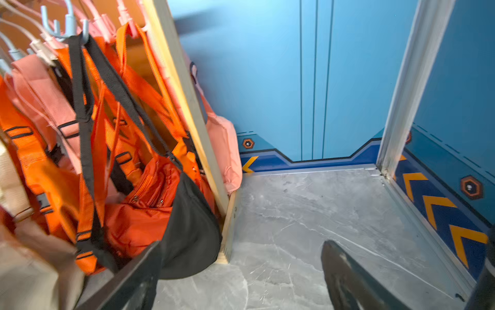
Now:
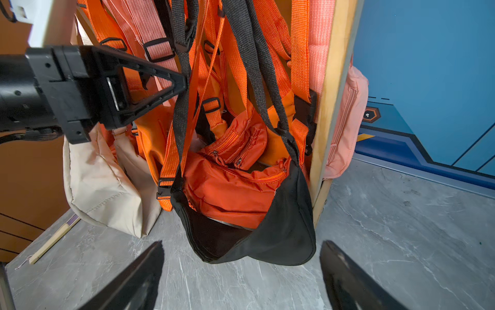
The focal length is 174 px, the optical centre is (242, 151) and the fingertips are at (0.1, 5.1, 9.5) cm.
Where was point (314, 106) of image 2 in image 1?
[191, 139]
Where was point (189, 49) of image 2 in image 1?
[89, 120]
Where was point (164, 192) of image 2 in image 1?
[84, 247]
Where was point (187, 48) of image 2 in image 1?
[87, 120]
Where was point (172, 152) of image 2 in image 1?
[87, 202]
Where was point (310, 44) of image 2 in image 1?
[177, 107]
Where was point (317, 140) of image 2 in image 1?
[201, 159]
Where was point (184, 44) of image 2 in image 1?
[84, 118]
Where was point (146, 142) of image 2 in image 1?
[56, 200]
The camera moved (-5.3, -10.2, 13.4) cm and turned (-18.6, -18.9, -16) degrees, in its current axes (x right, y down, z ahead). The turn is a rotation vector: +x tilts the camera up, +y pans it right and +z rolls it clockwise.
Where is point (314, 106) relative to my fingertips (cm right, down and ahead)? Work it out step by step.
In image 1: (191, 139)
Lens distortion: small
Corrected for the turn = (191, 139) rotated by (18.6, 18.9, 16) degrees = (262, 74)
Disparity in x = 262 - 314 = -52 px
Pixels from centre = 262 - 242 = 20 px
Depth = (focal length · move right - pixels from centre · move ahead) / disparity = (174 · (-5.3) - 20 · 13.4) / (-52) = (-922.2 - 268) / (-52) = -1190.2 / (-52) = 22.9 cm
Right of the camera ≈ 9.5 cm
Down from the camera ≈ -5.5 cm
From the fingertips = (right, down, depth) - fingertips = (9.5, -5.5, 22.9) - (0.1, 5.1, 9.5) = (9.4, -10.6, 13.4) cm
Would closing now pinch that exact spot? no
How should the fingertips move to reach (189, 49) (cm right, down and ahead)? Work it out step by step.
In image 1: (89, 120)
Lens distortion: small, but non-square pixels can throw off triangulation
Depth ≈ 18.2 cm
Right of the camera ≈ -5.5 cm
Down from the camera ≈ -10.0 cm
From the fingertips = (right, down, depth) - fingertips = (-5.5, -10.0, 18.2) - (0.1, 5.1, 9.5) = (-5.6, -15.1, 8.7) cm
Would closing now pinch that exact spot? no
